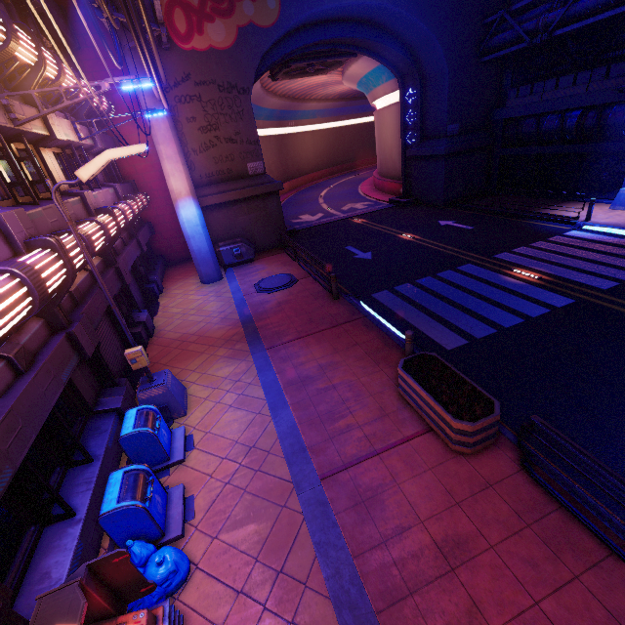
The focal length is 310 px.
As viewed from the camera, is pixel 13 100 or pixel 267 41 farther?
pixel 267 41

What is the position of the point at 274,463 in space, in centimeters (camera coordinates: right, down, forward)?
(-78, 313, 648)

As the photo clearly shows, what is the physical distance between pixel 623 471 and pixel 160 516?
8151mm

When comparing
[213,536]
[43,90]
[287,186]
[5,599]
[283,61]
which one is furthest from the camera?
[287,186]

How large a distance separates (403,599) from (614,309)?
10.3 meters

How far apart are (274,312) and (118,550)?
366 inches

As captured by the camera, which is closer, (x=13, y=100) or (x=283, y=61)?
(x=13, y=100)

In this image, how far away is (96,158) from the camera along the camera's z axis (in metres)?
5.67

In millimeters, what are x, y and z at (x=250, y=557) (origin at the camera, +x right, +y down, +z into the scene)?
(-1001, 3948, 5043)

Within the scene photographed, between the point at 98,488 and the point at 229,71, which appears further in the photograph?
the point at 229,71

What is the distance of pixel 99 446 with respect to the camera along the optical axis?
675 centimetres

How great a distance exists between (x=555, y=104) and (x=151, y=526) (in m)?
26.8

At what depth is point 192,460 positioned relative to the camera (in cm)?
688

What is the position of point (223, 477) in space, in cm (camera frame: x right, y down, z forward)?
(-183, 337, 639)

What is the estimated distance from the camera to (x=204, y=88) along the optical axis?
16.5 metres

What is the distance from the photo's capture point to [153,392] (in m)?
7.76

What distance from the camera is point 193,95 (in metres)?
16.4

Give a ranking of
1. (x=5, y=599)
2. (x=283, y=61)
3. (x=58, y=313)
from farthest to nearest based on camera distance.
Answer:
(x=283, y=61) → (x=58, y=313) → (x=5, y=599)

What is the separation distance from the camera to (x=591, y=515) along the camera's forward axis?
189 inches

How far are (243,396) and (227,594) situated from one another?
168 inches

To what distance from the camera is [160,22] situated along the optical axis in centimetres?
1234

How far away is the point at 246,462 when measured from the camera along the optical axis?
21.7ft

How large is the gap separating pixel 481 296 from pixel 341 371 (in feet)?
21.0
